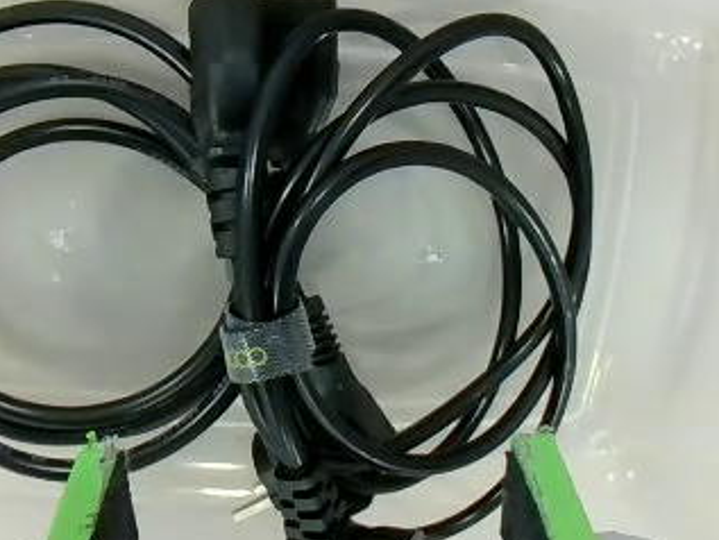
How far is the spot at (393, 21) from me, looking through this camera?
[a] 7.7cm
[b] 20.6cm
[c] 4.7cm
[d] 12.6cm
b
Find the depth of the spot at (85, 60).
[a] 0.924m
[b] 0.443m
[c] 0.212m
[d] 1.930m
c
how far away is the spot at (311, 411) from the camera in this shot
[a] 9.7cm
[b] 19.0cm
b
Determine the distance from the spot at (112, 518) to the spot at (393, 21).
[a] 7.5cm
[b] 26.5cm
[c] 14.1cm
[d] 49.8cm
c
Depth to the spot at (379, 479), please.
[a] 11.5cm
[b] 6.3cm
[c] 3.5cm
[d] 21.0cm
d
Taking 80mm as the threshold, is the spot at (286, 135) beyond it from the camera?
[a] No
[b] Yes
b
